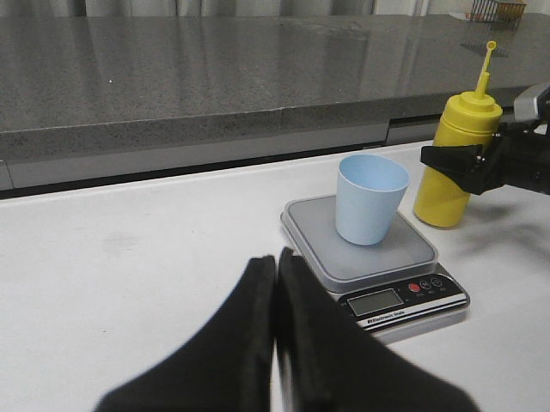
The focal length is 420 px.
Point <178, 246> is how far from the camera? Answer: 504 millimeters.
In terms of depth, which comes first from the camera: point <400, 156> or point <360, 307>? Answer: Point <360, 307> sits closer.
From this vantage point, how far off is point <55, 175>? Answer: Maybe 571 millimeters.
